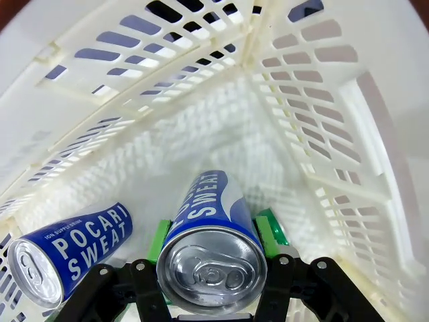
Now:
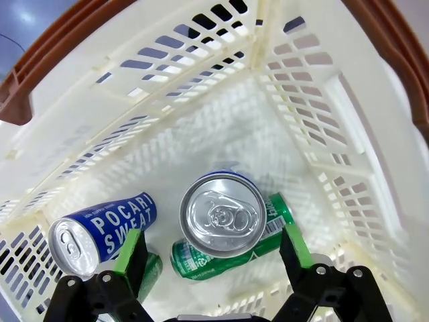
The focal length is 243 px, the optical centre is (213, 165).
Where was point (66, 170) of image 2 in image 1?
[32, 178]
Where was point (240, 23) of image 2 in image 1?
[234, 7]
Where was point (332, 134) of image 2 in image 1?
[341, 148]
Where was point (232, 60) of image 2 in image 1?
[221, 54]
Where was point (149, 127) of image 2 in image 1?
[124, 129]
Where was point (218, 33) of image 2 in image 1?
[205, 17]
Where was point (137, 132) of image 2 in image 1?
[111, 135]
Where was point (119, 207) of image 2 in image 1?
[87, 224]
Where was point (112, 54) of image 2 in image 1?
[60, 39]
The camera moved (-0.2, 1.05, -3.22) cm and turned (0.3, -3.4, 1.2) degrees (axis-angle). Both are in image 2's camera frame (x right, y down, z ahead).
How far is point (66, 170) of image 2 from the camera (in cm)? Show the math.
In image 1: (32, 178)
Lens distortion: too large to triangulate
Depth: about 21.7 cm
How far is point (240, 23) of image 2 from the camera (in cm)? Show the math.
In image 1: (234, 7)
Lens distortion: too large to triangulate
Depth: about 13.9 cm
